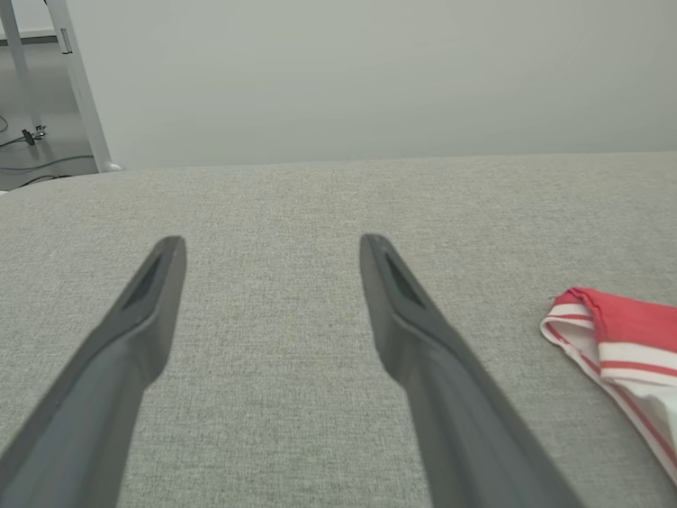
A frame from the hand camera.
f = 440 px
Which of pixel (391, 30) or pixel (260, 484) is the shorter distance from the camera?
pixel (260, 484)
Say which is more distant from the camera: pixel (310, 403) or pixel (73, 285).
pixel (73, 285)
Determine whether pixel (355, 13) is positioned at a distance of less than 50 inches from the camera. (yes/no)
yes
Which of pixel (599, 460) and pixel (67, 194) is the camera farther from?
pixel (67, 194)
